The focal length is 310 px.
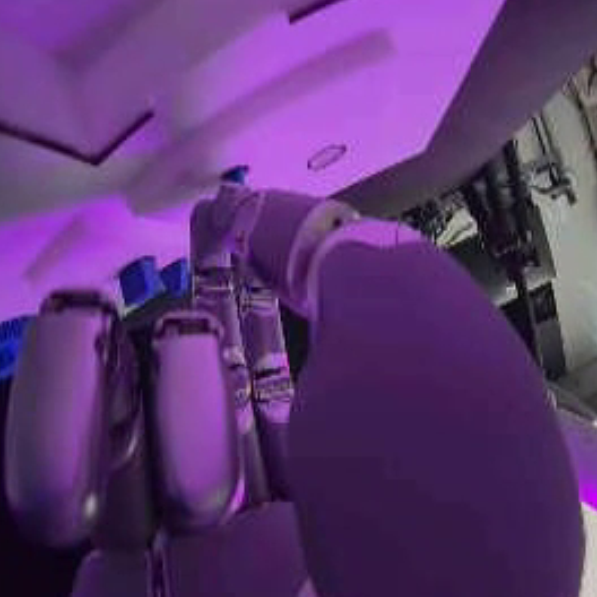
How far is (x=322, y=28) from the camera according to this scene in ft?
0.243

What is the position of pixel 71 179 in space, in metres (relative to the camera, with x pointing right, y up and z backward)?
(-0.073, 0.031, -0.081)

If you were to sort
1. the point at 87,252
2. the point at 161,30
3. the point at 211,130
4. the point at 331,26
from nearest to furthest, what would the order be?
1. the point at 161,30
2. the point at 331,26
3. the point at 211,130
4. the point at 87,252

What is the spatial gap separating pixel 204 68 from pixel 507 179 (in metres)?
0.616

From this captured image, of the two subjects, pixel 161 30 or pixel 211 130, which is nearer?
pixel 161 30

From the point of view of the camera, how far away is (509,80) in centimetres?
15.3

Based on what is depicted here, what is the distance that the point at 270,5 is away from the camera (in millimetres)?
45

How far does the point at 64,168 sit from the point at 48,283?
0.270 feet

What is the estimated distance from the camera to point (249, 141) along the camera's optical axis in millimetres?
111

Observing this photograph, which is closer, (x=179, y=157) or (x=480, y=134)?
(x=179, y=157)

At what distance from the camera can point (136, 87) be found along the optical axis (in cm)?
4.8

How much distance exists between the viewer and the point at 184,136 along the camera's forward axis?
0.093m

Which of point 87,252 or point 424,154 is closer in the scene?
point 87,252

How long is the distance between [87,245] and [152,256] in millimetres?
51

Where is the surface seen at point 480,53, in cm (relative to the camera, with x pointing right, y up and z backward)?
(8.5, 9.6, -11.3)

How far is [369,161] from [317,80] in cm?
11.6

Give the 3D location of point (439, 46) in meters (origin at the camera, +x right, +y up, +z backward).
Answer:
(0.055, 0.083, -0.100)

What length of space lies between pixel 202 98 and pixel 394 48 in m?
0.069

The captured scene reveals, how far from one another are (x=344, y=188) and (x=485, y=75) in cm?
13.2

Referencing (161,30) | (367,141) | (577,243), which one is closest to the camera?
(161,30)

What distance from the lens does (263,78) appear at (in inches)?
3.32

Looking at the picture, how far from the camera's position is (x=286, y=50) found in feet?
0.254

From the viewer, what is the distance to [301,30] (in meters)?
0.072
